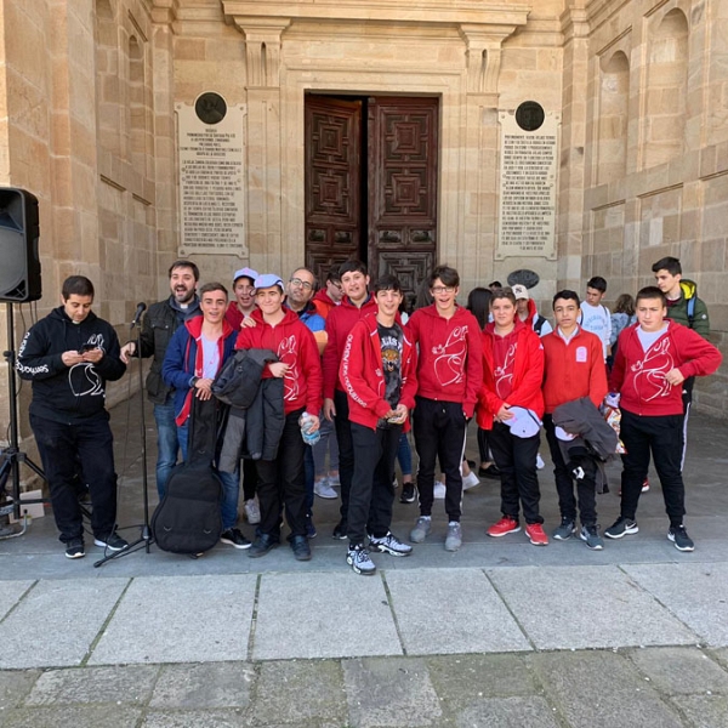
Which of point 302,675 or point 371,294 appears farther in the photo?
point 371,294

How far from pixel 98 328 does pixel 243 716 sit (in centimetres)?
246

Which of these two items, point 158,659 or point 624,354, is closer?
point 158,659

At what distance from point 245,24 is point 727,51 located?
6.60 meters

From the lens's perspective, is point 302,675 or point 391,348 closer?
point 302,675

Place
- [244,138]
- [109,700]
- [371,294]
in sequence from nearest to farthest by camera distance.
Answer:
1. [109,700]
2. [371,294]
3. [244,138]

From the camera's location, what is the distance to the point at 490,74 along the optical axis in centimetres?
1066

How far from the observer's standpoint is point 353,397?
3.82 m

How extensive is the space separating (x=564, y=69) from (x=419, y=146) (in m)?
2.62

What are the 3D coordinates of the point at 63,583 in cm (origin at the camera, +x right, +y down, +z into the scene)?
(-162, 118, 364)

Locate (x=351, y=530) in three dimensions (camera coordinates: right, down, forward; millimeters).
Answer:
(-73, 956, 3869)

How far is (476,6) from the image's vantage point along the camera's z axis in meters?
10.4

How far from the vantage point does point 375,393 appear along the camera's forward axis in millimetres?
3832

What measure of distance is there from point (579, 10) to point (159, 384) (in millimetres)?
9623

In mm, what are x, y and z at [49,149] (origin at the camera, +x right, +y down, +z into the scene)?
(-2648, -1801, 5680)

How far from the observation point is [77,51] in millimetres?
5973

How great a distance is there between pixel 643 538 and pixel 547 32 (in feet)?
30.3

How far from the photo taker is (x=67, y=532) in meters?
4.01

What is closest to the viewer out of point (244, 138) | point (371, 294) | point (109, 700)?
point (109, 700)

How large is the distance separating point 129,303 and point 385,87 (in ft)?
17.2

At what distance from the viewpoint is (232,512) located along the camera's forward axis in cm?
430

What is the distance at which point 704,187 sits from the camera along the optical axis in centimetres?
838

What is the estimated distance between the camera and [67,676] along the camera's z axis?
9.10 feet
